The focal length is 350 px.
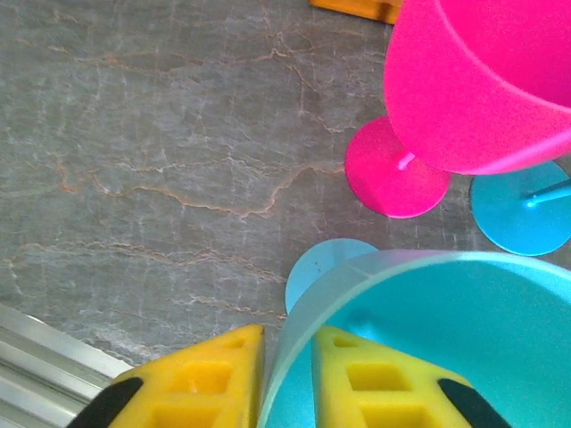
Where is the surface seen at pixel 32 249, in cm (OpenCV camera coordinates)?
(-17.4, 2.6, 23.5)

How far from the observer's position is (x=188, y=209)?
240 millimetres

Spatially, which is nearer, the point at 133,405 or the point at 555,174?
the point at 133,405

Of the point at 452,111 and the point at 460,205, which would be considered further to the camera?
the point at 460,205

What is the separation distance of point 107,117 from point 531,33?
0.838ft

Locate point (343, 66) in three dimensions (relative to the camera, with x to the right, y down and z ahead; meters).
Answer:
(0.040, -0.109, 0.261)

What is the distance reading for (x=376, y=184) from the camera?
0.241 metres

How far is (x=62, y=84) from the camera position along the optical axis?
25.8cm

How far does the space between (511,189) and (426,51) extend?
0.622 ft

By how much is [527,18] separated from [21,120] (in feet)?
1.016

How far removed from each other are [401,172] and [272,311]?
129 mm

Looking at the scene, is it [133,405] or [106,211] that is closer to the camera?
[133,405]

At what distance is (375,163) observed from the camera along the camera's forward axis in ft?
0.801

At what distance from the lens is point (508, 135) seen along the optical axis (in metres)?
0.093

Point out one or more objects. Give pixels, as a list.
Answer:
- pale blue glass (428, 303)

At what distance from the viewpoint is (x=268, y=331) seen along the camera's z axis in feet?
0.739

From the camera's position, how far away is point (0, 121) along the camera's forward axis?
0.252m

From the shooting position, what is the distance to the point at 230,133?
0.251 metres
